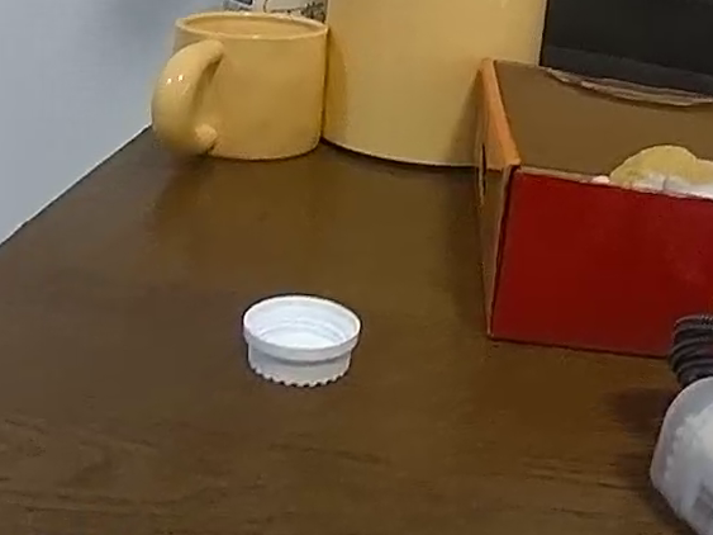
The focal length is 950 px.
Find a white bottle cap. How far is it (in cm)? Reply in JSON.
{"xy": [300, 336], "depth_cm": 32.7}
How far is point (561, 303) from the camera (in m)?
0.362
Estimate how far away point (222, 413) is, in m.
0.307
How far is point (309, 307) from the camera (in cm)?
34.5
